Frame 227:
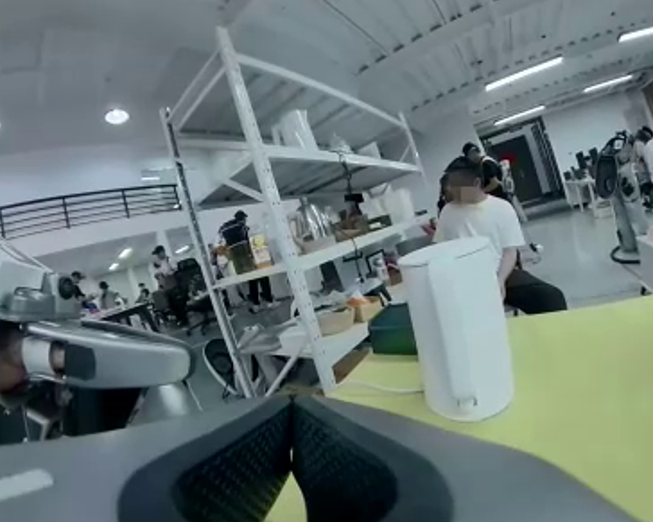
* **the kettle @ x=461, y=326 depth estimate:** 11.2 inches
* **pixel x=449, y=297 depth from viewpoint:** 11.2 inches
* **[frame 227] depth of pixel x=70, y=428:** 5.2 inches
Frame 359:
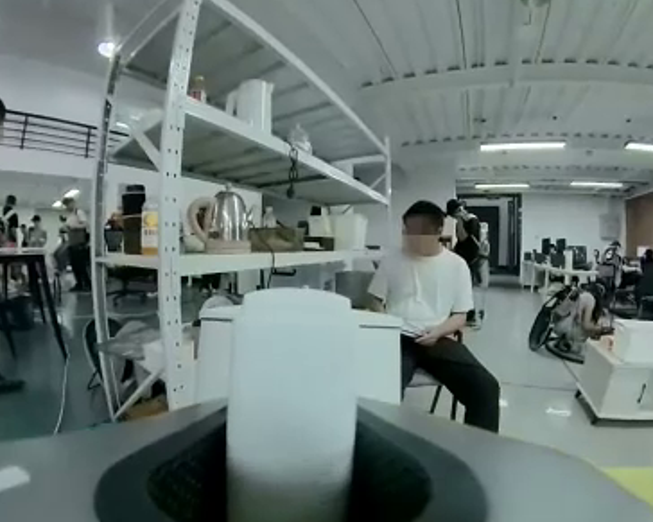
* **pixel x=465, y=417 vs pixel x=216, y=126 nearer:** pixel x=216, y=126
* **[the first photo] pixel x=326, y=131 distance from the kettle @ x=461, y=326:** 79.0 inches
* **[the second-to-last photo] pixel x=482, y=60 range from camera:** 125.6 inches
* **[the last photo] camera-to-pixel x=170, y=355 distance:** 23.5 inches
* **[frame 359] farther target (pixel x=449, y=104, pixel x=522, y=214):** pixel x=522, y=214
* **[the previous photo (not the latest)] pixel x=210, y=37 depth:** 62.7 inches
